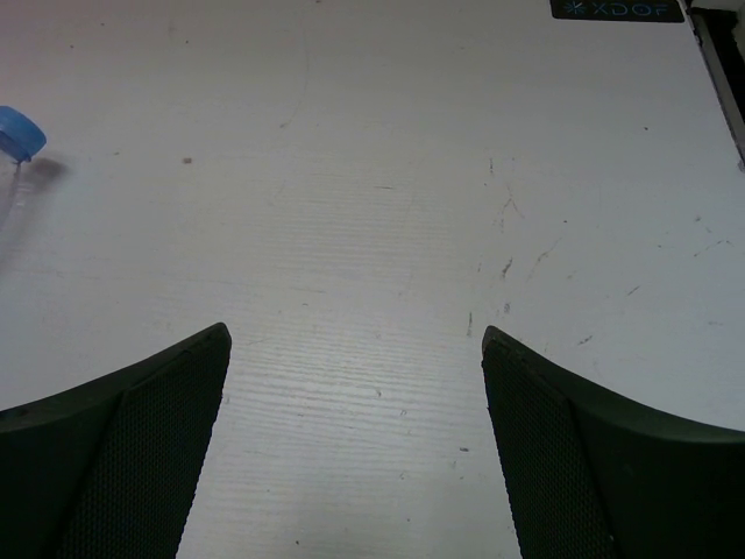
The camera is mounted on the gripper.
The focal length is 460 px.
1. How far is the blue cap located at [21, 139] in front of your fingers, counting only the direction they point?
176 millimetres
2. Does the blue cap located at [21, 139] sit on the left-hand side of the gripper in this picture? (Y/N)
Y
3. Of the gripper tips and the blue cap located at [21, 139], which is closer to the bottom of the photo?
the gripper tips
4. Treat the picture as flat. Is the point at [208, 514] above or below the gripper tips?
below
